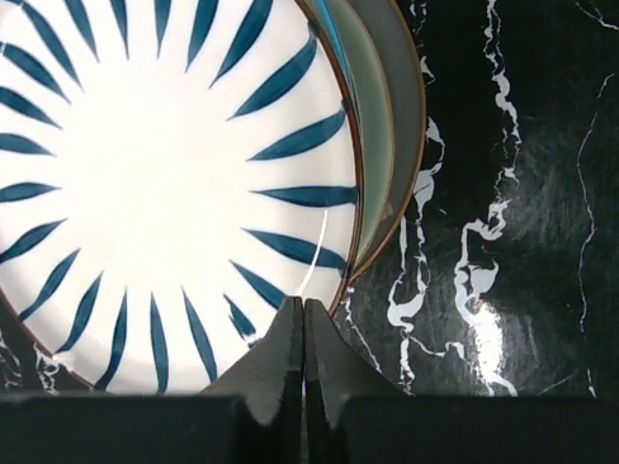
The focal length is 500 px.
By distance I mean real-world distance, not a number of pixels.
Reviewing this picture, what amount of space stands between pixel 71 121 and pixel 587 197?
0.254 m

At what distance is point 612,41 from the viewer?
0.772 feet

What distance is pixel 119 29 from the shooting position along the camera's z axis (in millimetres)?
207

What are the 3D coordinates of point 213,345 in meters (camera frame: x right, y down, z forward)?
(-0.043, 0.051, 0.220)

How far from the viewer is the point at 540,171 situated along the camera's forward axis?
0.256 m

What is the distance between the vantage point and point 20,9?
0.710ft

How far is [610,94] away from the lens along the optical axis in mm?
240

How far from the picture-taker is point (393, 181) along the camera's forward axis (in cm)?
23.9

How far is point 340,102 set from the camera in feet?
0.555

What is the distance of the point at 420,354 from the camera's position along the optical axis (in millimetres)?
295

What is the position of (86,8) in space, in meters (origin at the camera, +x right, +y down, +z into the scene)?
(-0.093, -0.094, 0.209)

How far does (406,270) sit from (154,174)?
0.150 meters

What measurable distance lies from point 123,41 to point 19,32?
0.053m

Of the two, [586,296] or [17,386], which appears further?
[17,386]

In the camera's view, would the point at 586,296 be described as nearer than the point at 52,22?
No

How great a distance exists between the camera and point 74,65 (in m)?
0.219

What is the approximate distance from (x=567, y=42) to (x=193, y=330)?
0.225 metres

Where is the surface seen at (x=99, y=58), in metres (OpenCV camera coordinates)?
(-0.090, -0.074, 0.214)

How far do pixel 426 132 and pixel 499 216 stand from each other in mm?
59

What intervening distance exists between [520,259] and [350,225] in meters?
0.135

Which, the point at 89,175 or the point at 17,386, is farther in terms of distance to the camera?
the point at 17,386

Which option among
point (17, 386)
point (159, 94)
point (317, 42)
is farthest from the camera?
point (17, 386)

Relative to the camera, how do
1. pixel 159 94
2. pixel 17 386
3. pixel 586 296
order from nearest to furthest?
pixel 159 94 → pixel 586 296 → pixel 17 386
